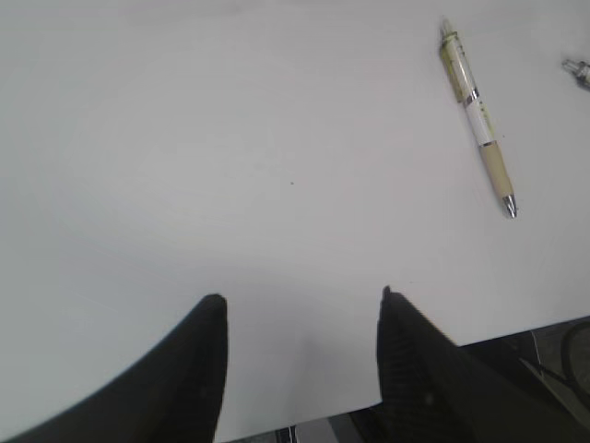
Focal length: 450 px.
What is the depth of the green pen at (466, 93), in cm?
32.3
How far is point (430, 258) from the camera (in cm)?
31.7
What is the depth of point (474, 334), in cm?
31.6
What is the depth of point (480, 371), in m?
0.08
